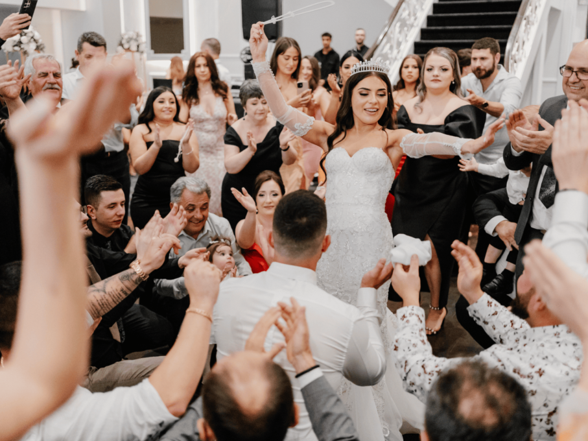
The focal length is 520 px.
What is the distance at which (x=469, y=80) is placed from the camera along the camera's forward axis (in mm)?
4371

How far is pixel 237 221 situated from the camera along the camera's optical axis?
339 cm

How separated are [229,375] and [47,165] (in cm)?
64

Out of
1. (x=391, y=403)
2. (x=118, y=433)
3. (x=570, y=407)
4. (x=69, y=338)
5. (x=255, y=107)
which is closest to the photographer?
(x=69, y=338)

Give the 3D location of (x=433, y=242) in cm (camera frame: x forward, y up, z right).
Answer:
(314, -13, 83)

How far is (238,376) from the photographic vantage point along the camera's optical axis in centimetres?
96

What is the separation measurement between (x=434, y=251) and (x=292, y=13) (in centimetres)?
158

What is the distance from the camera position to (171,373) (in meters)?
1.06

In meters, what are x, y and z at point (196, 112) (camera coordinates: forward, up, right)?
(3.90, 0.81, -0.73)

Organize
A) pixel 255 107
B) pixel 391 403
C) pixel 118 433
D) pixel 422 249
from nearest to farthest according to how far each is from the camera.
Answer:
1. pixel 118 433
2. pixel 422 249
3. pixel 391 403
4. pixel 255 107

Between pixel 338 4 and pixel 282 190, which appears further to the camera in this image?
pixel 338 4

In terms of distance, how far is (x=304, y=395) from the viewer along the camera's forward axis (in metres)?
1.12

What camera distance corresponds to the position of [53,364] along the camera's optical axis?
44 cm

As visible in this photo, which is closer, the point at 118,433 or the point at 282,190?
the point at 118,433

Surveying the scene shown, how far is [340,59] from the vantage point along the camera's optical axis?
956cm

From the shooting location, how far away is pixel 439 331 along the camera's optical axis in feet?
10.6

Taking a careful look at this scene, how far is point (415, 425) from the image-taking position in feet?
7.48

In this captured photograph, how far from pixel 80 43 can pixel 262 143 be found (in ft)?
5.39

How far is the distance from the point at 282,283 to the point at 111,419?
1.80 feet

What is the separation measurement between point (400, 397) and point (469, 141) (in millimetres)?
1133

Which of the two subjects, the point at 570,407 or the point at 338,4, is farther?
the point at 338,4

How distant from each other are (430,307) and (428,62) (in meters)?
1.52

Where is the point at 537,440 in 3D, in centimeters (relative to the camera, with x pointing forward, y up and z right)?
(124, -52, 57)
